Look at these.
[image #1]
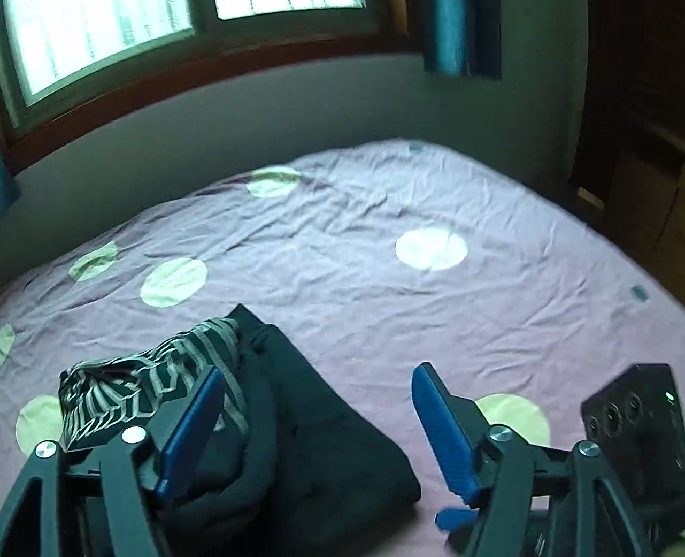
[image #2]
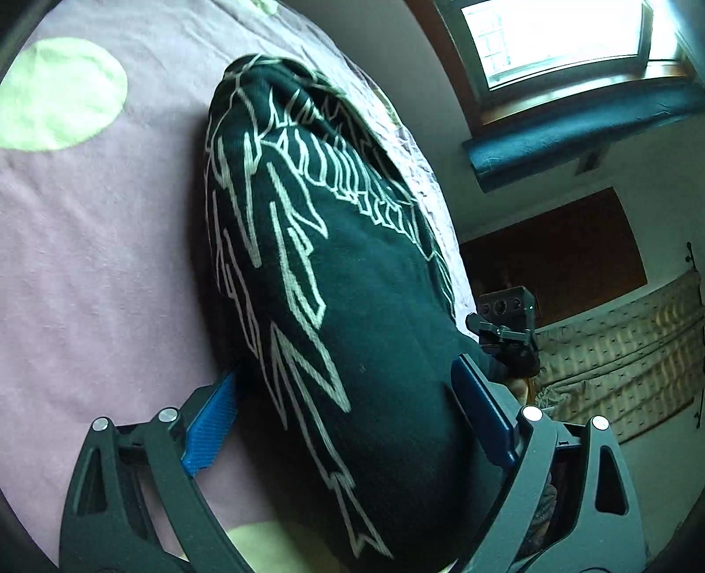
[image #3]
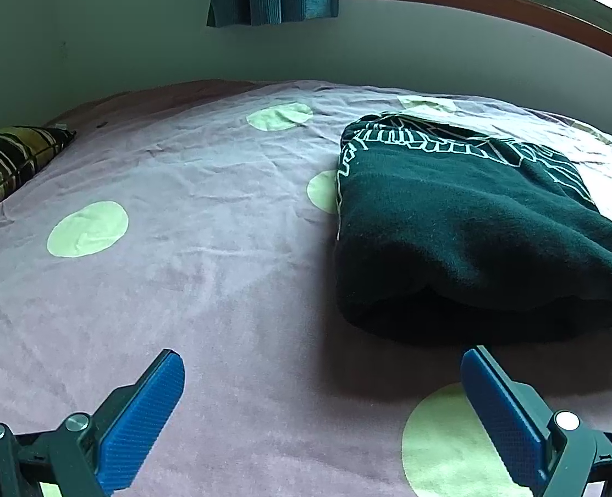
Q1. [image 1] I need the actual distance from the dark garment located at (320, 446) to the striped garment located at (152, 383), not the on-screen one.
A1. 15.8 cm.

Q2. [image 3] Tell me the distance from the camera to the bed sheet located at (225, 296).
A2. 24.2 cm.

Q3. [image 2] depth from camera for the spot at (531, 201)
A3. 176.8 cm.

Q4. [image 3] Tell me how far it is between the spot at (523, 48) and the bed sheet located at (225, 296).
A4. 85.1 cm.

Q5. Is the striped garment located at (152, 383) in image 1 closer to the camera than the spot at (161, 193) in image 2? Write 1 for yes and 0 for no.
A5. 0

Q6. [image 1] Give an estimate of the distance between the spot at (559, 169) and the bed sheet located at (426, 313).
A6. 199.5 cm.

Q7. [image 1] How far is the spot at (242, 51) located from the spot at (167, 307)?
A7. 61.9 cm.

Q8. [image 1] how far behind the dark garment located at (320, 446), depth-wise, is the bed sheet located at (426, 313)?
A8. 13.5 cm.

